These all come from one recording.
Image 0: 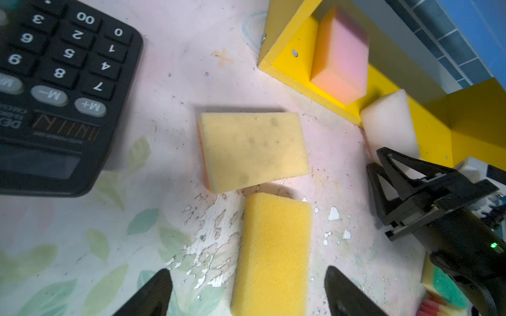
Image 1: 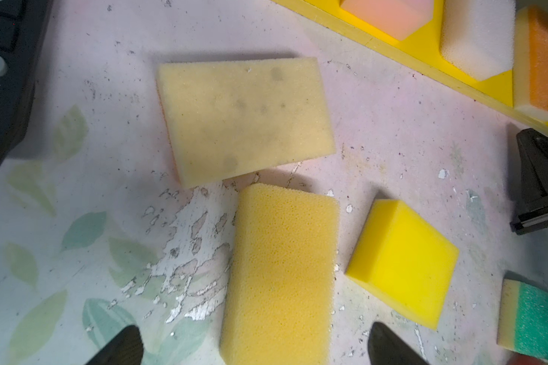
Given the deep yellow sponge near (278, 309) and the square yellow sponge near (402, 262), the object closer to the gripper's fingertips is the deep yellow sponge.
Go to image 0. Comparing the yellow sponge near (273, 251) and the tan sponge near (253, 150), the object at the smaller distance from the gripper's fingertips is the yellow sponge.
